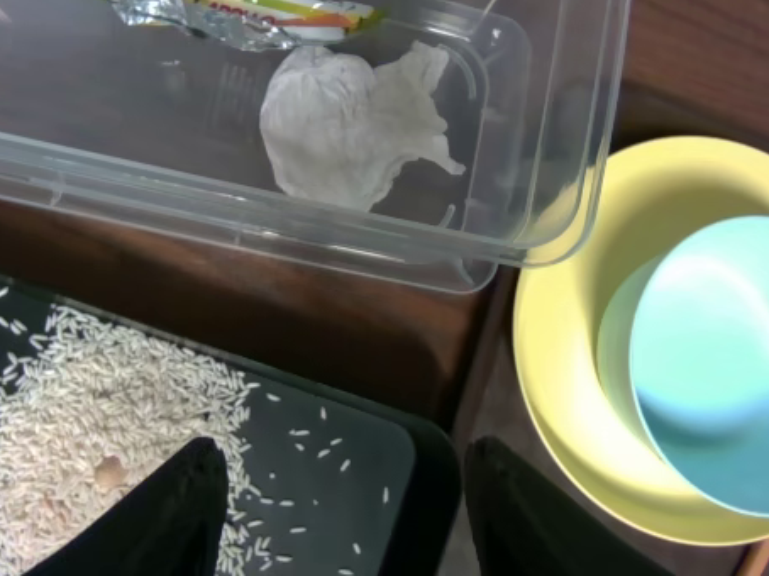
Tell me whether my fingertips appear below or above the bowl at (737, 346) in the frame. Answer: below
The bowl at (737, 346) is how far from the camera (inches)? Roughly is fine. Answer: approx. 11 in
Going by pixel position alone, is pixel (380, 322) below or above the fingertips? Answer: above
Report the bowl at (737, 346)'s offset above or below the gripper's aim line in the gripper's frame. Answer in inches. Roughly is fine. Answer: down: 3 in
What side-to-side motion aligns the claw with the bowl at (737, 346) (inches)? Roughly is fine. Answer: right: 8 in
